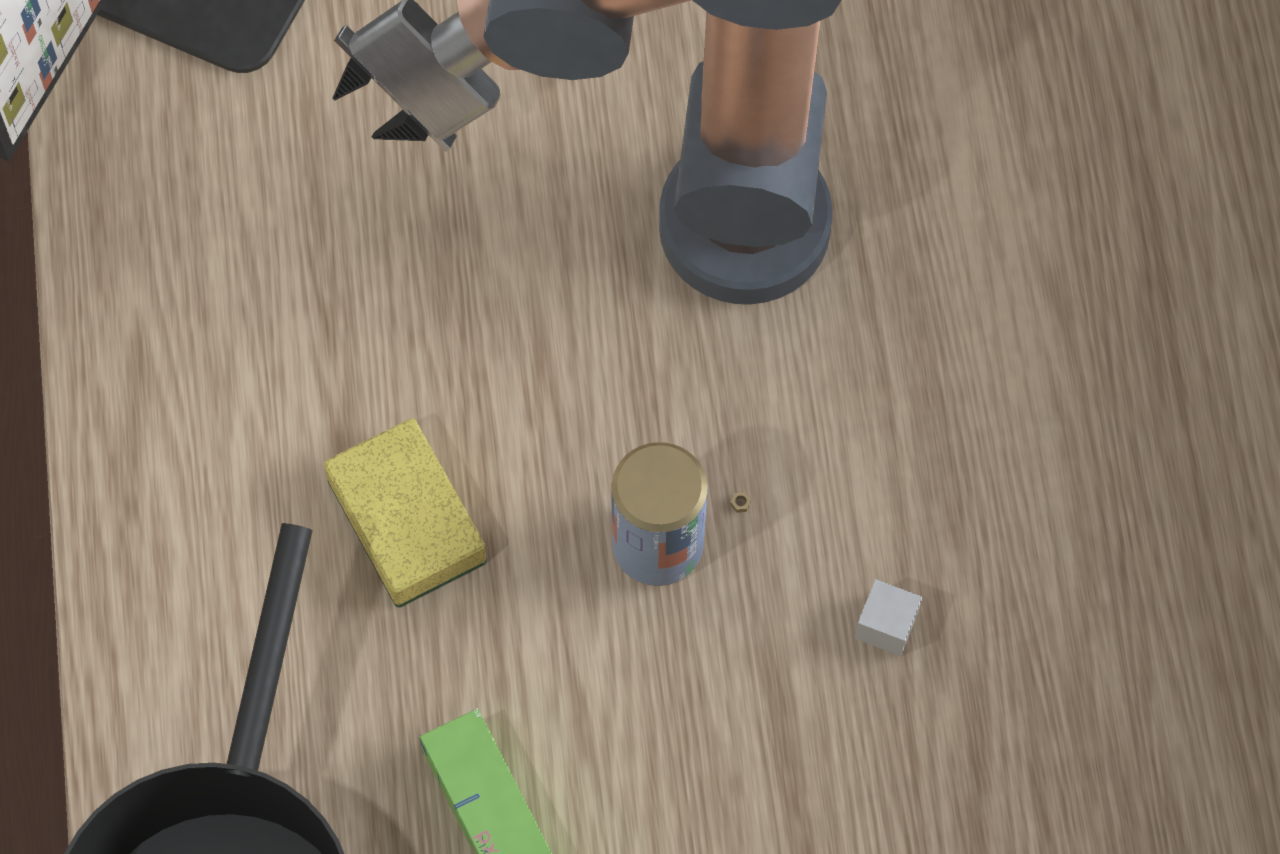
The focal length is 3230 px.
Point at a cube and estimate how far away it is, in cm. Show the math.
Pixel: (888, 617)
Edge pixels: (877, 646), (899, 588)
Size in the image = sqrt((899 - 877)**2 + (646 - 588)**2) = 62 px
True size ~ 4.4 cm
Depth = focal length * true size / size in the image = 3230 * 4.4 / 62 = 229.2 cm
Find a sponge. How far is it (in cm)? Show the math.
Pixel: (405, 512)
Edge pixels: (366, 440), (445, 584)
Size in the image = sqrt((445 - 366)**2 + (584 - 440)**2) = 164 px
True size ~ 11.9 cm
Depth = focal length * true size / size in the image = 3230 * 11.9 / 164 = 234.4 cm
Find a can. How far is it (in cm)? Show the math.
Pixel: (658, 513)
Edge pixels: (612, 514), (705, 514)
Size in the image = 705 - 612 = 93 px
True size ~ 6.4 cm
Depth = focal length * true size / size in the image = 3230 * 6.4 / 93 = 222.3 cm
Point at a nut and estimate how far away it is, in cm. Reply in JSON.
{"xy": [740, 496], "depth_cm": 233.9}
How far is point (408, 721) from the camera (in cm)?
227.9
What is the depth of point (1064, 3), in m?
2.496
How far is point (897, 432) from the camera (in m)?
2.363
